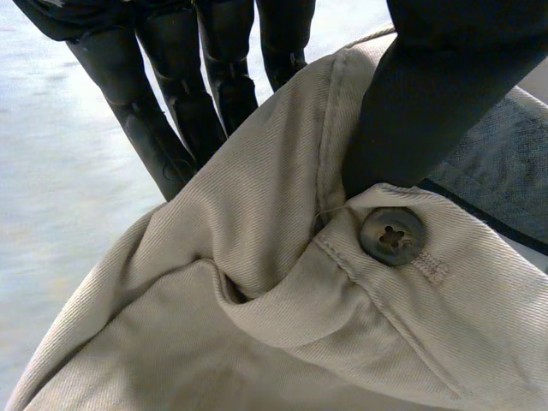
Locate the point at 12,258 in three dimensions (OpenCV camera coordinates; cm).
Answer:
(-37.6, 7.1, 47.7)

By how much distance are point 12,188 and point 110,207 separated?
141 mm

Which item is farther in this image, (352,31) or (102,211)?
(352,31)

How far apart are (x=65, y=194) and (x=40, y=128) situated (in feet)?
0.402

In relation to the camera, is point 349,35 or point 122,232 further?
point 349,35

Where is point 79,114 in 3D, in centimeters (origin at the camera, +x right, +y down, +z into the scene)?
(-33.4, -16.1, 57.0)

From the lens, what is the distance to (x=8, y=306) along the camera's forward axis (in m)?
0.459

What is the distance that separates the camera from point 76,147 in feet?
1.808

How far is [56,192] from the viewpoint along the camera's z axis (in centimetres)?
52.1

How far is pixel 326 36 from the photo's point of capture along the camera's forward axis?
805 millimetres

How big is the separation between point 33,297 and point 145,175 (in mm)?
240

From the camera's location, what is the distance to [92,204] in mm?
532

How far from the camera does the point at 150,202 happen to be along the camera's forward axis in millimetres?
560

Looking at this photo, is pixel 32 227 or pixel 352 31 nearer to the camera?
pixel 32 227

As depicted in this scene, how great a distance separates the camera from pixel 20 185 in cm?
50.9

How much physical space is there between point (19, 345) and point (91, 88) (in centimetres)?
42.3

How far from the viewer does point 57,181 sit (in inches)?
20.72
